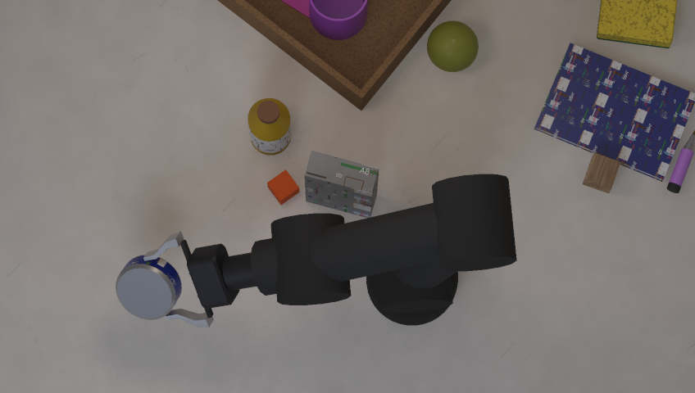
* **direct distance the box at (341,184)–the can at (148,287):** 0.29m.
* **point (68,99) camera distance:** 3.88m.
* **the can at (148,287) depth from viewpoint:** 3.67m.
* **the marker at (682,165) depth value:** 3.84m.
